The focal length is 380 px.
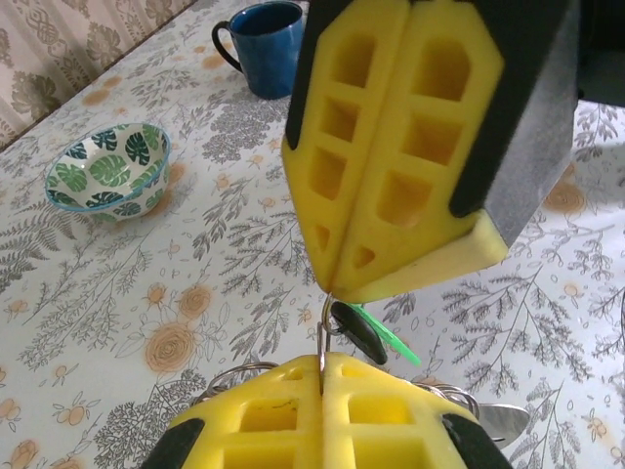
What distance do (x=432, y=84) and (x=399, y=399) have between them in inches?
2.31

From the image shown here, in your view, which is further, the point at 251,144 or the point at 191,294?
the point at 251,144

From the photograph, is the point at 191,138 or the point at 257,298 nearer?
the point at 257,298

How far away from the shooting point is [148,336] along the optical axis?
309 millimetres

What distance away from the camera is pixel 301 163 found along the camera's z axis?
0.293ft

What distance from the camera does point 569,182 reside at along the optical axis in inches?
13.71

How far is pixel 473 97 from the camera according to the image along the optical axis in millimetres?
62

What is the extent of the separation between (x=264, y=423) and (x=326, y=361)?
1.9cm

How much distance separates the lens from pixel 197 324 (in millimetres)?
310

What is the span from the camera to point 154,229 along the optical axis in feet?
1.25

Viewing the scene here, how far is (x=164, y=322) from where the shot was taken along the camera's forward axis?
0.31 metres

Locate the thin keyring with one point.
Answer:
(321, 342)

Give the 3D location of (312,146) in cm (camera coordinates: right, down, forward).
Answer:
(-0.1, -2.0, 8.7)

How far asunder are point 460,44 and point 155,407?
0.30 m

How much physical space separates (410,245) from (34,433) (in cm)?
33.1

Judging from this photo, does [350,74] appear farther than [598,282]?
No

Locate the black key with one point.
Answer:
(357, 333)

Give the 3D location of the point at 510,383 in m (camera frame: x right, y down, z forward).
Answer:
(0.130, 0.099, 0.253)

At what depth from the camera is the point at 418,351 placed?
10.78 inches
